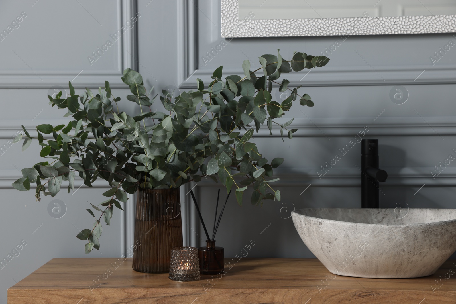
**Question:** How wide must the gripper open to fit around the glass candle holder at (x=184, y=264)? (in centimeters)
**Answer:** 7.4 centimeters

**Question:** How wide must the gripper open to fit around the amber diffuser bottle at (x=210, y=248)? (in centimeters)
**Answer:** 5.6 centimeters

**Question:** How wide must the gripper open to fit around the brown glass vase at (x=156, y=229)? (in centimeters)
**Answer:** 10.8 centimeters

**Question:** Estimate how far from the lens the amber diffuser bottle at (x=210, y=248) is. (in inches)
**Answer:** 43.7 inches

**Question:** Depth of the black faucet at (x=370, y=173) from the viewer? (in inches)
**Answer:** 45.9 inches

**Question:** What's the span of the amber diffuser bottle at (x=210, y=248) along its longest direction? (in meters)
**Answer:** 0.194 meters

